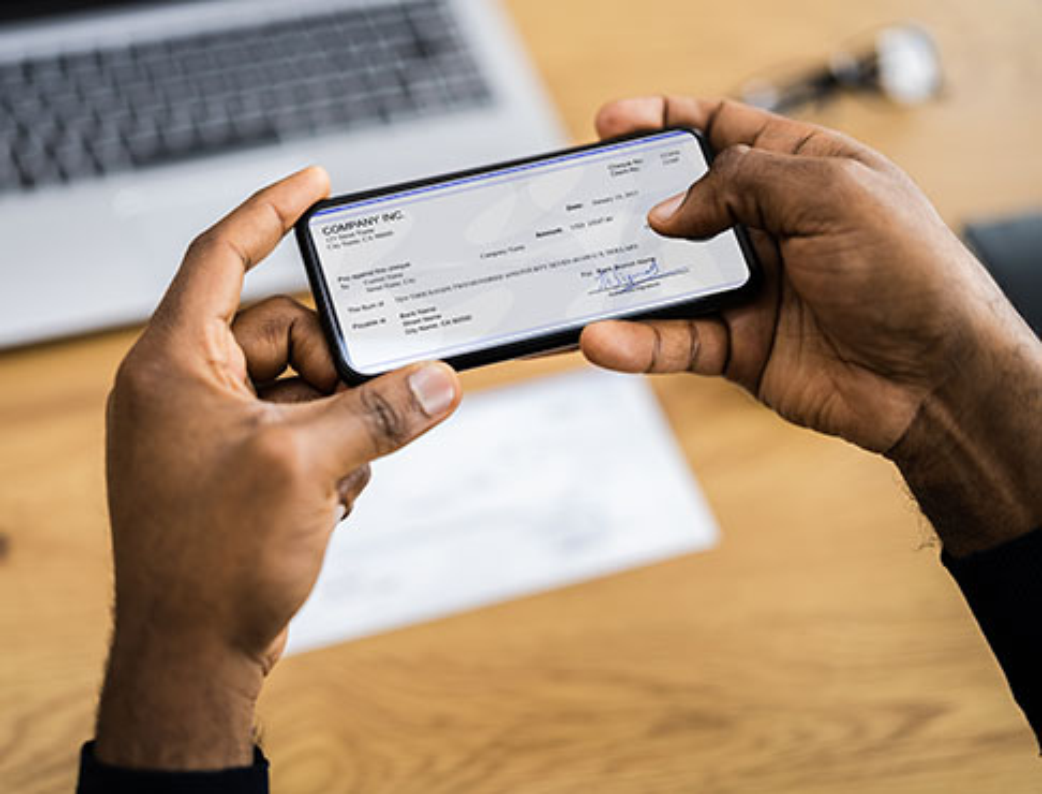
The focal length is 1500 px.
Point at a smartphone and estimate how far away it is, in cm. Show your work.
Location: (515, 258)
Edges: (314, 292), (738, 228)
Apparent size = sqrt((738 - 314)^2 + (292 - 228)^2) = 429 px
Actual size ≈ 14.9 cm
Depth = focal length * actual size / apparent size = 1500 * 14.9 / 429 = 52.1 cm
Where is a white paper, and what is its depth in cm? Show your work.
Location: (511, 509)
Edges: (292, 625), (674, 440)
Apparent size = sqrt((674 - 292)^2 + (625 - 440)^2) = 424 px
Actual size ≈ 16.7 cm
Depth = focal length * actual size / apparent size = 1500 * 16.7 / 424 = 59.1 cm
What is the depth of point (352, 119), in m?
0.658
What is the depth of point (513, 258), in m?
0.521
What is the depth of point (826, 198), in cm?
48.6
